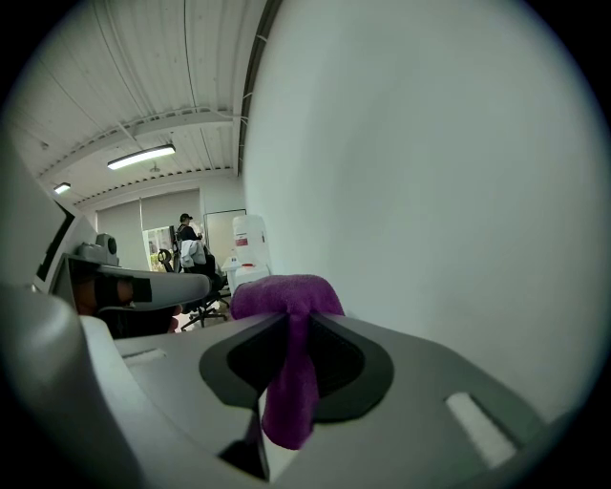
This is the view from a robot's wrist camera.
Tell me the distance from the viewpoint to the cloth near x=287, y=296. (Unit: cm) 10.8cm
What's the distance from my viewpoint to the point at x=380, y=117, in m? 0.171m
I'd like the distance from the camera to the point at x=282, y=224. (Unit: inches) 29.1in
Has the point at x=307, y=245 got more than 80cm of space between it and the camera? No
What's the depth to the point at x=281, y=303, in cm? 10.8cm
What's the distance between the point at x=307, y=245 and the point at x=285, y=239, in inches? 9.6in
